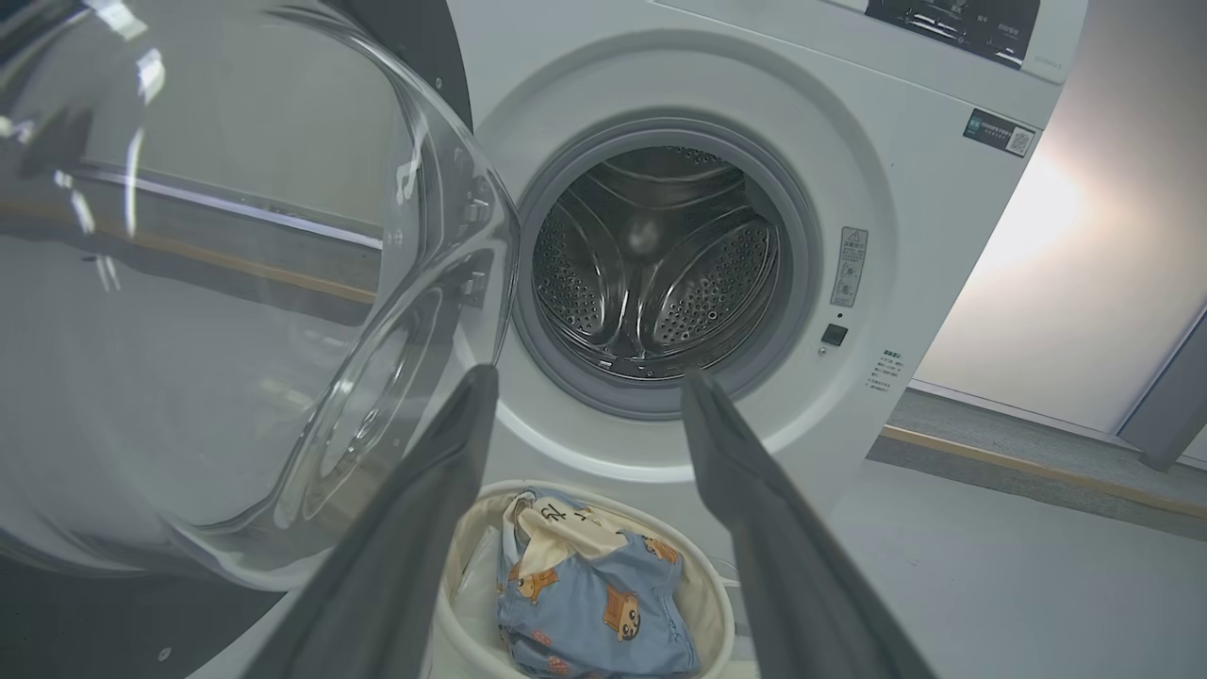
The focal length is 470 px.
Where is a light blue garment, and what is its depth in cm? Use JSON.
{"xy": [592, 625], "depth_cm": 44.5}
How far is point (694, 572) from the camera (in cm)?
52.9
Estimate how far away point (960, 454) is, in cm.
124.2
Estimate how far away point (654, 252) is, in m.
0.826
